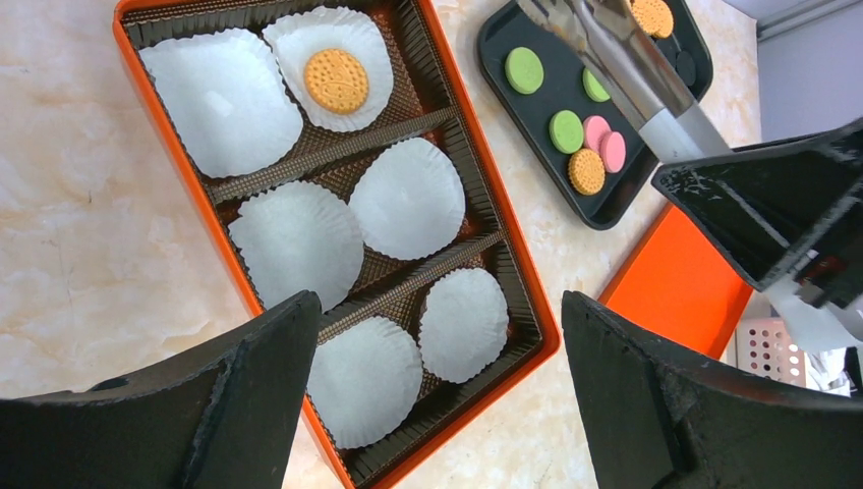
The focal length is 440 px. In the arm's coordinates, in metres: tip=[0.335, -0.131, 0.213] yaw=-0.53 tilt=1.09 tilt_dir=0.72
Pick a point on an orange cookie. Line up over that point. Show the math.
Orange cookie: pixel (334, 76)
Going straight down, the gripper lands at: (300, 301)
Gap right in the image ≈ 0.012 m
Gap up in the image ≈ 0.165 m
Image right, in the arm's axes = (cos(yaw), sin(yaw)) = (cos(-0.53), sin(-0.53)) = (0.863, -0.506)
Image up, in the arm's axes = (-sin(yaw), cos(yaw)) = (0.506, 0.863)
Move = gap right * image right + gap up * image up = 0.012 * (0.863, -0.506) + 0.165 * (0.506, 0.863) = (0.094, 0.136) m
Goal = tip + move = (0.335, -0.131) + (0.094, 0.136) = (0.429, 0.005) m
Length of the move = sqrt(0.094^2 + 0.136^2) = 0.165 m
Lined up to begin with (within 0.02 m)? 0.165 >= 0.02, so no
